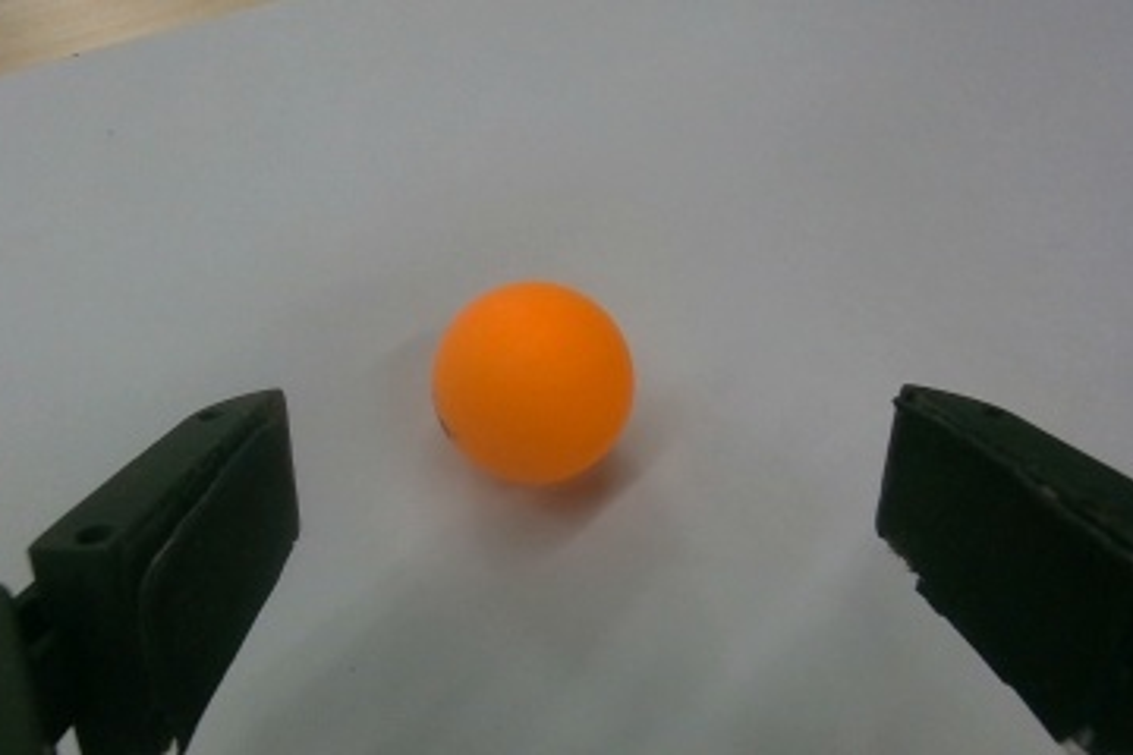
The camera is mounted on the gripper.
the orange ball span across ... 0.039 m
